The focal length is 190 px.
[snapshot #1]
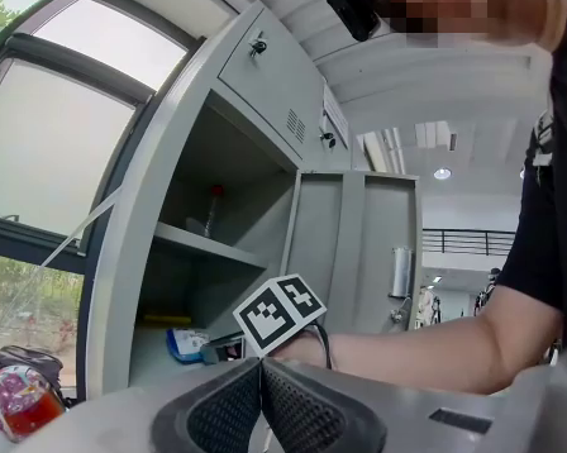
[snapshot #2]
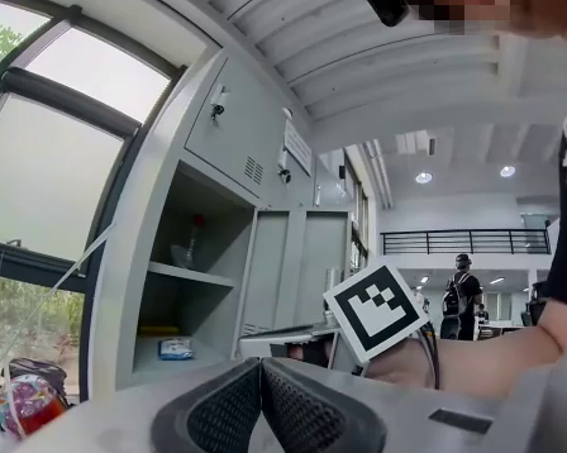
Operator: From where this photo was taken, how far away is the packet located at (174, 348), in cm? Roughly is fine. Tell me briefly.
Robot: About 33 centimetres from the camera.
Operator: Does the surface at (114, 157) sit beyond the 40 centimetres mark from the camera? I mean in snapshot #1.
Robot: yes
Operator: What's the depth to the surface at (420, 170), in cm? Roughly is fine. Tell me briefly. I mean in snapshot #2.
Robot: Roughly 517 centimetres.
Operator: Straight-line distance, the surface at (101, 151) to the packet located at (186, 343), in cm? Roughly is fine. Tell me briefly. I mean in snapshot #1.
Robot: Around 91 centimetres, point to point.
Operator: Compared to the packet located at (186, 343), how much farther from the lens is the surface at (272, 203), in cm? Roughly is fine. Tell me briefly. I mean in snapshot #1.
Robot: 23 centimetres.
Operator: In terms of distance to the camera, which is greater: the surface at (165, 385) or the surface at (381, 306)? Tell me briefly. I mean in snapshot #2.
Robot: The surface at (381, 306) sits farther back.
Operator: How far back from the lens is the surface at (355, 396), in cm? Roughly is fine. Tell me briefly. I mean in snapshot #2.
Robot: 6 centimetres or so.
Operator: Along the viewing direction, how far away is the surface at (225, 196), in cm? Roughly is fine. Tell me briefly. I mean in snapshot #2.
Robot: 48 centimetres.
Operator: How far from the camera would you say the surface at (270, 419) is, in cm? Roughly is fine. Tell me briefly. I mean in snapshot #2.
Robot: Roughly 7 centimetres.
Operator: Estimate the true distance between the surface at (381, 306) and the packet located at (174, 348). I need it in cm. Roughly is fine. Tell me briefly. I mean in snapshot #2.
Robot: The distance is about 43 centimetres.
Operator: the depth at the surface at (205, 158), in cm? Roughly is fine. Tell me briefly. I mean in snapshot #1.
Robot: About 44 centimetres from the camera.
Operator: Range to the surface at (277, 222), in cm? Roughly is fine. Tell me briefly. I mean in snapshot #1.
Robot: Close to 45 centimetres.
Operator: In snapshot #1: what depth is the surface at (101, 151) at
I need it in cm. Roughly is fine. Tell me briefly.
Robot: I'd estimate 61 centimetres.
